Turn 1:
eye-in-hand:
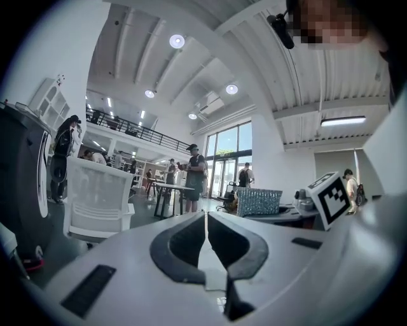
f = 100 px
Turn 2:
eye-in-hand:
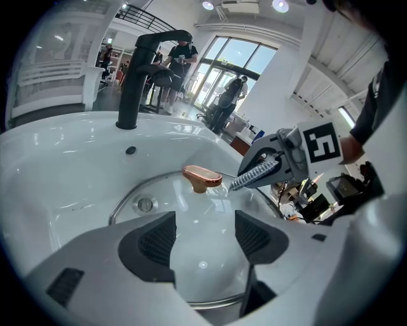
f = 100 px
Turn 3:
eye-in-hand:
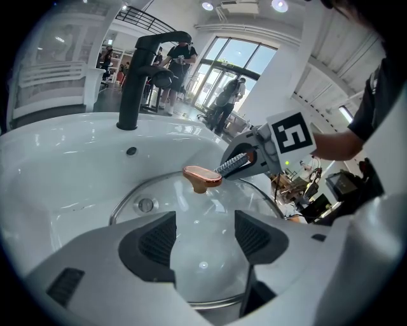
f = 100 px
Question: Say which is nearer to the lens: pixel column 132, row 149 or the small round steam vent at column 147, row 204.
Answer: pixel column 132, row 149

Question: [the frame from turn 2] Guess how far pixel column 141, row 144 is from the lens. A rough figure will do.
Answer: Approximately 0.2 metres.

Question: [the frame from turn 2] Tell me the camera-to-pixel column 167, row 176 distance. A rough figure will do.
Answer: Looks like 0.3 metres.

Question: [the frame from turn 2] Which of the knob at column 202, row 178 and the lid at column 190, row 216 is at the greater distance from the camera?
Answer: The more distant is the lid.

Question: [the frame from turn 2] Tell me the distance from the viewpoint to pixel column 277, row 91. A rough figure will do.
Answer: It's 2.2 metres away.

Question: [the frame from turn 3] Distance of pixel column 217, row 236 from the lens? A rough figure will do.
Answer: Close to 0.2 metres.

